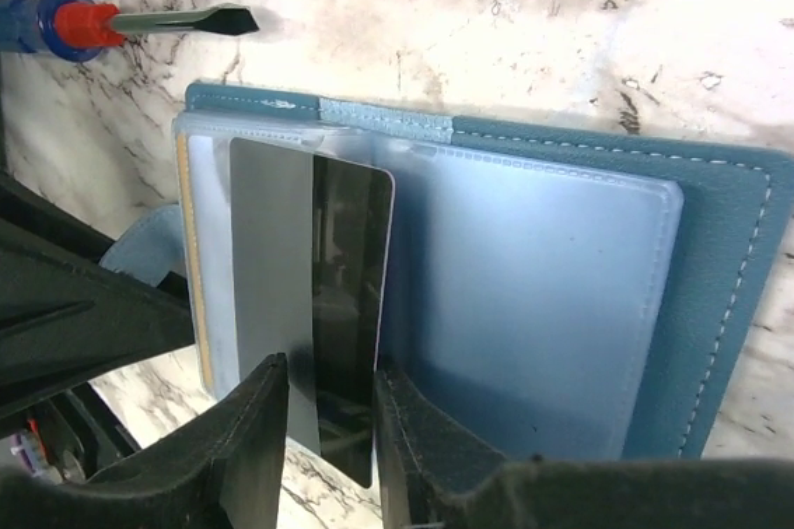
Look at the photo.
How far must the arm move sideways so the gripper is aligned with the thin credit card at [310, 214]?
Answer: left: 0.4 centimeters
